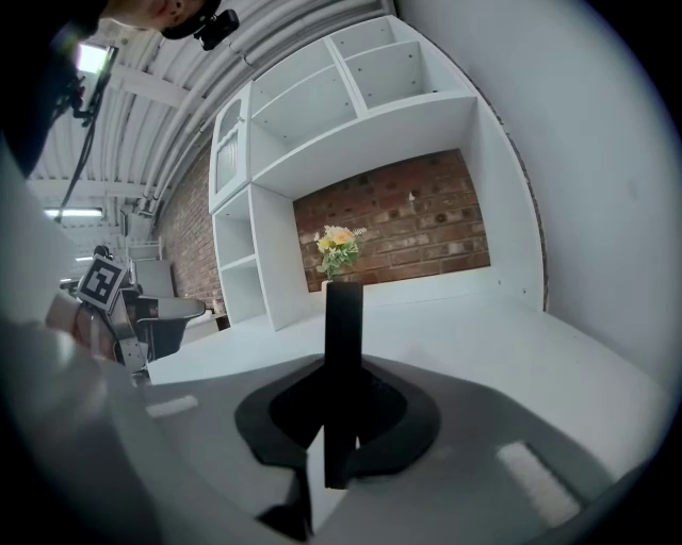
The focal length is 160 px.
Question: What is the range offset of point (228,304) behind point (483,347)?
(1) 0.378 m
(2) 0.217 m
Answer: (1) 0.378 m

Question: Is point (457,270) nearer the camera than point (434,317), or is it the reverse?
(1) point (434,317)
(2) point (457,270)
Answer: (1) point (434,317)

Question: What is the distance between the camera and point (234,152)?
(1) 3.115 m
(2) 1.660 m
(3) 0.885 m
(4) 0.472 m
Answer: (4) 0.472 m

Question: Looking at this photo, would you say point (204,273) is nearer to the camera than point (276,166)?
(1) Yes
(2) No
Answer: (2) No

